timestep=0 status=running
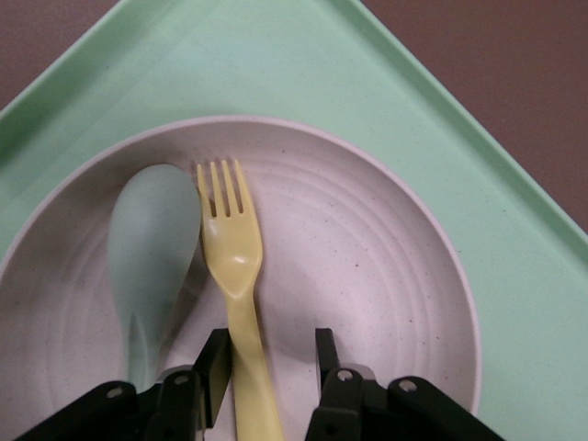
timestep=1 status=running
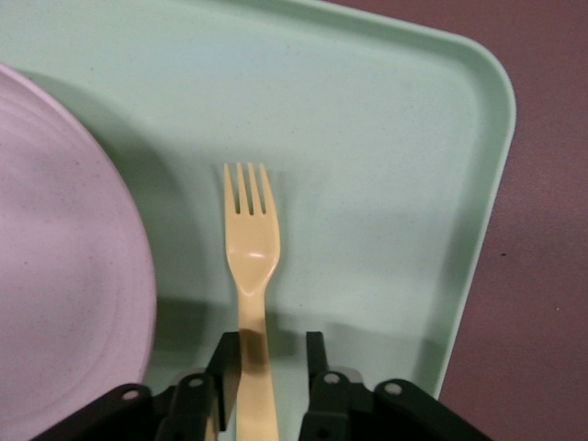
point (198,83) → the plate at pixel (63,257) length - 101 mm.
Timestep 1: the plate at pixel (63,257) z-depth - 162 mm.
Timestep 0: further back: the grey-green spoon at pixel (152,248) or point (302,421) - Point (302,421).
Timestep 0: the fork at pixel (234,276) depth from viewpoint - 154 mm.
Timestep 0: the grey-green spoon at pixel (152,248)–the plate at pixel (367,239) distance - 93 mm.
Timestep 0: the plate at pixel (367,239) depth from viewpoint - 164 mm.
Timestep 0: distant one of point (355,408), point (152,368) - Point (152,368).
